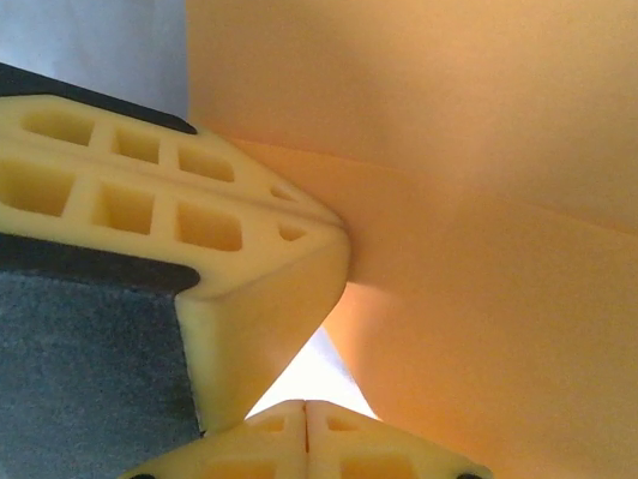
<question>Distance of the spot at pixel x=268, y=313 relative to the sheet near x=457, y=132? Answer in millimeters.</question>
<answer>Around 39 mm.</answer>
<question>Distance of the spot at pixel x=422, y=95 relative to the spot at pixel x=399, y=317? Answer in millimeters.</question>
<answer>Around 40 mm.</answer>
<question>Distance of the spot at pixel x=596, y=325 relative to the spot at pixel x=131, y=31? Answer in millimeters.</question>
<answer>Around 108 mm.</answer>
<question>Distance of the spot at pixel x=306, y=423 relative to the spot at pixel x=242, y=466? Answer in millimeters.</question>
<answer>Around 13 mm.</answer>
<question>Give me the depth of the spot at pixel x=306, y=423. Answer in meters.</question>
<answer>Roughly 0.079 m.</answer>
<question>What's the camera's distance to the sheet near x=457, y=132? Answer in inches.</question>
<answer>It's roughly 2.8 in from the lens.</answer>
